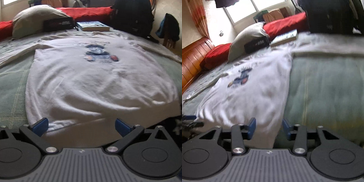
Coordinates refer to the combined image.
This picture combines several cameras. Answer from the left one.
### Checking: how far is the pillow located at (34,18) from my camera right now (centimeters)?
50.5 centimeters

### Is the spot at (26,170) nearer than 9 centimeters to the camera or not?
Yep

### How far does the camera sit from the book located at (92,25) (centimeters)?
59.8 centimeters

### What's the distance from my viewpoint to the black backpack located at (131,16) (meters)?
0.614 meters

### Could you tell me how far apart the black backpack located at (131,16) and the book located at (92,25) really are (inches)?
13.4 inches

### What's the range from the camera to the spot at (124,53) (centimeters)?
33.6 centimeters

